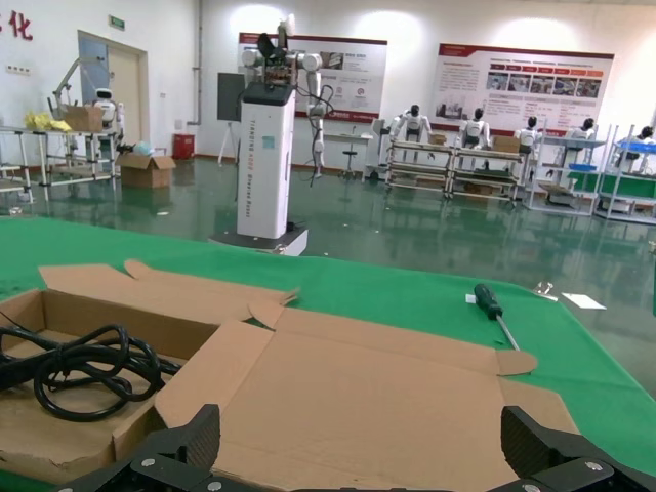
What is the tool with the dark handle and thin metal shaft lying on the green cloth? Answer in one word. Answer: Screwdriver
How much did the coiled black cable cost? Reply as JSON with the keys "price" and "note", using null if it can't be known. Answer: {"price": null, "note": "The photo doesn't show what the cable cost."}
From where this photo was taken, how far away is the spot at pixel [406, 167], in m? Leave out the unit. Answer: 6.1
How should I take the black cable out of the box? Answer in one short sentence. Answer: Lift the whole coil gently so that it doesn't tangle or get kinked.
Compute the depth of the spot at pixel [296, 336] in camera coordinates. Use m. Leave out the unit. Answer: 0.5
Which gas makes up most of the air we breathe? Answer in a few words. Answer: Nitrogen gas
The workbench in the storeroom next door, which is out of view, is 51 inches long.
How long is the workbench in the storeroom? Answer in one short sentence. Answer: The storeroom workbench is 51 inches long.
What's the camera's distance to the lid at [369, 401], in m? Leave out the unit. Answer: 0.4
